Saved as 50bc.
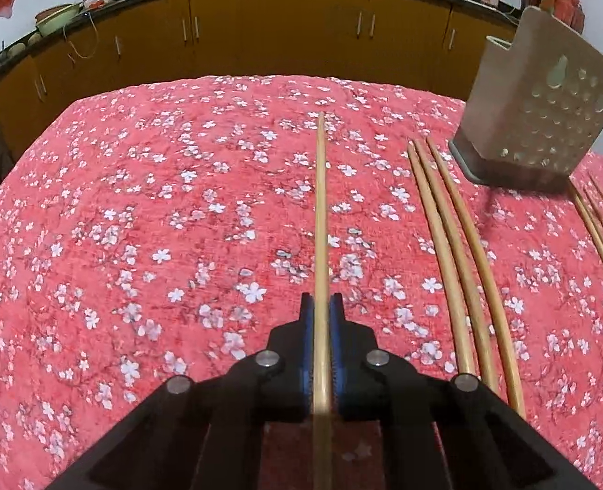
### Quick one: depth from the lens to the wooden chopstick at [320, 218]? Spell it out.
fifteen centimetres

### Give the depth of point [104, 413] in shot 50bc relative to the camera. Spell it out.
nine centimetres

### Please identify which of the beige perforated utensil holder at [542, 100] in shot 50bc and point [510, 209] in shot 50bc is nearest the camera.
the beige perforated utensil holder at [542, 100] in shot 50bc

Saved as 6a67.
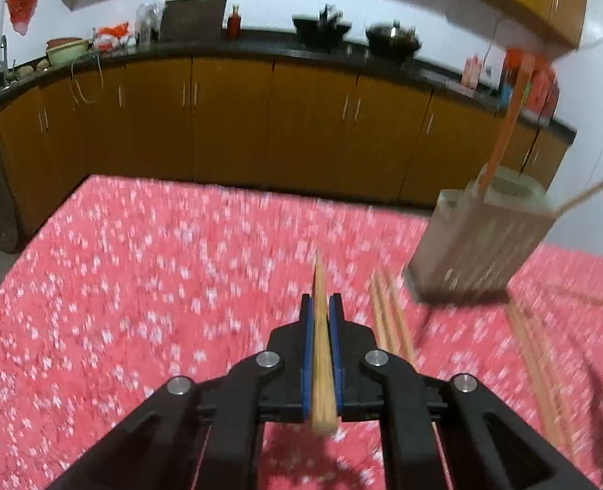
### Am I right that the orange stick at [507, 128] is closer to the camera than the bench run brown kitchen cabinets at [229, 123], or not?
yes

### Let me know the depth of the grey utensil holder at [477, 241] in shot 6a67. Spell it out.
twenty-two centimetres

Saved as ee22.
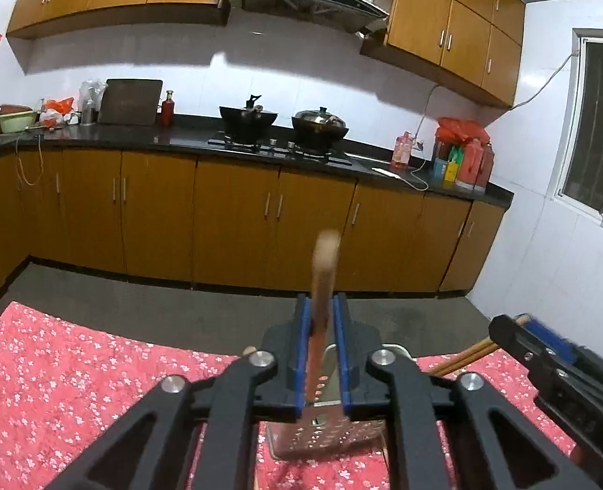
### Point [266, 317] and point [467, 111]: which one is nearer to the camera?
point [266, 317]

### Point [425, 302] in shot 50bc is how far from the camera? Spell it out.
thirteen centimetres

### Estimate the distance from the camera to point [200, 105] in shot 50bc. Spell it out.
twenty-four centimetres

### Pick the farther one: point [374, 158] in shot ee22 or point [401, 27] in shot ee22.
point [374, 158] in shot ee22

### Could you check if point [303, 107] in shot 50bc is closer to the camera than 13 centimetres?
no

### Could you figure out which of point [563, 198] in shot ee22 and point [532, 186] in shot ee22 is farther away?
point [532, 186] in shot ee22

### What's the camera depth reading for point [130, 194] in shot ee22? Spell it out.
one hundred sixteen centimetres

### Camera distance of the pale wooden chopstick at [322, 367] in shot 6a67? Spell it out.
eight centimetres

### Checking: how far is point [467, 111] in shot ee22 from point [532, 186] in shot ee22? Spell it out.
eighty-three centimetres

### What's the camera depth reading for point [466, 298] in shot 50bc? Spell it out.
thirteen centimetres

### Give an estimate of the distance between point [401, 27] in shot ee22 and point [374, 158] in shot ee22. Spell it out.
ninety-two centimetres

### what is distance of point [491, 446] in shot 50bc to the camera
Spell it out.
four centimetres

